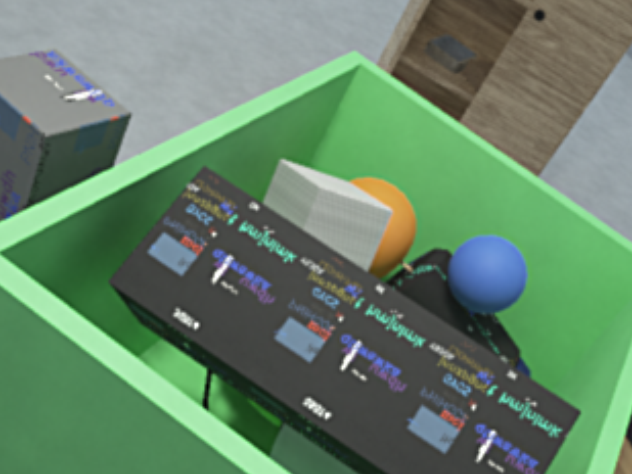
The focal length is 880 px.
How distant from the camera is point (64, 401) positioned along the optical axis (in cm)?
38.7

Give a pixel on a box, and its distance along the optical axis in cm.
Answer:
[346,360], 41.4 cm

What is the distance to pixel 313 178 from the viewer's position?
542mm

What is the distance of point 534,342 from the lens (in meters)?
0.71

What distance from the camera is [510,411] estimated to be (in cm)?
40.4

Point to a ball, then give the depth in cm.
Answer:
(487, 274), 60.0 cm

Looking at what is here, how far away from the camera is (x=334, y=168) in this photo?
2.421 ft

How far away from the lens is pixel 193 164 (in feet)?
1.71

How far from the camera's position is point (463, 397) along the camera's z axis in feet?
1.33
